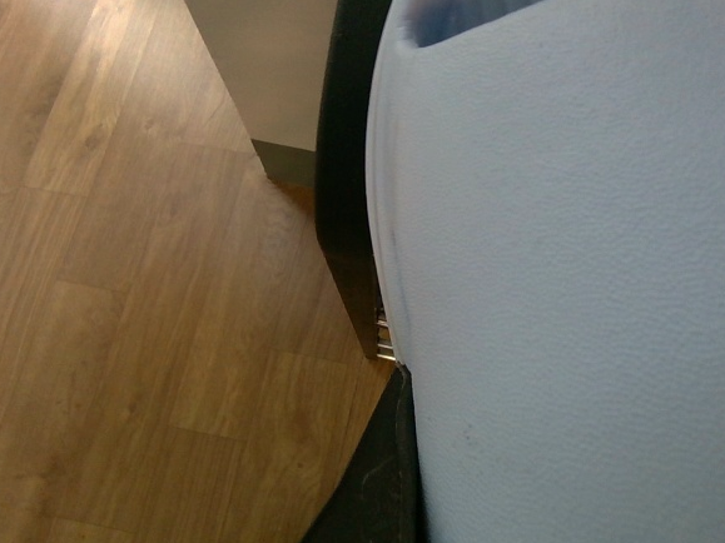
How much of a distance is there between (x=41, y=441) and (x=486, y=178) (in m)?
0.739

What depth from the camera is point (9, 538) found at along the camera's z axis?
0.606 m

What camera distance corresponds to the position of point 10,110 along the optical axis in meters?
0.743

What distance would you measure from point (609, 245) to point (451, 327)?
23 mm

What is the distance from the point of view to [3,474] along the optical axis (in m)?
0.623

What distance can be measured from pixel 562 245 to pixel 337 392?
598 millimetres

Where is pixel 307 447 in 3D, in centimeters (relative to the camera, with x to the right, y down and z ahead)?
(-6.8, 21.9, 62.3)

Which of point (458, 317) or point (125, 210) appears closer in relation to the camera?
point (458, 317)

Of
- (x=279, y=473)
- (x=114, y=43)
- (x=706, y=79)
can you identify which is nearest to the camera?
(x=706, y=79)

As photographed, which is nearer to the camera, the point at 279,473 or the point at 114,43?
the point at 279,473

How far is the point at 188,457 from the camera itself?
0.623 metres

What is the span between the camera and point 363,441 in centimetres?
7.3

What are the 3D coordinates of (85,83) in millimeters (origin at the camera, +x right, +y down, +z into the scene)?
(-412, -281, 750)

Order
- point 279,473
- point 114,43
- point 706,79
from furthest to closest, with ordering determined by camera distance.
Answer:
point 114,43 → point 279,473 → point 706,79

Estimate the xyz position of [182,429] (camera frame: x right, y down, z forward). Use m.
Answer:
(-0.227, 0.199, 0.631)

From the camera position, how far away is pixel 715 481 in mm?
55

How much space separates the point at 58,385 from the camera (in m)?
0.647

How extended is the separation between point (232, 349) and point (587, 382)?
629mm

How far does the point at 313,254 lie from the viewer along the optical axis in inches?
26.75

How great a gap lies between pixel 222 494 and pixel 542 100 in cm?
65.2

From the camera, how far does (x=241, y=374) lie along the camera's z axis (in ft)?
2.119

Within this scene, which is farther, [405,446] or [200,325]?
[200,325]
